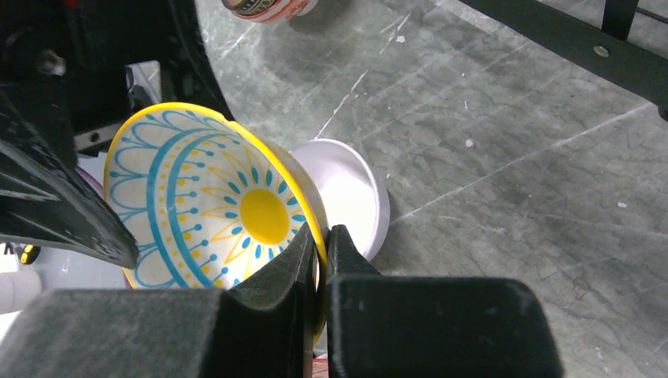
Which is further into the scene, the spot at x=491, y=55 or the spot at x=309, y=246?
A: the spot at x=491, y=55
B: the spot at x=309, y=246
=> A
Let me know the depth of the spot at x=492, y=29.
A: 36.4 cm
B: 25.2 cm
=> B
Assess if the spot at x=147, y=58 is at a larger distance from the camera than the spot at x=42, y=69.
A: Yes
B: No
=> A
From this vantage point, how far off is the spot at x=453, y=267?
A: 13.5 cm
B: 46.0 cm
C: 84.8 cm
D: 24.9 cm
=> D
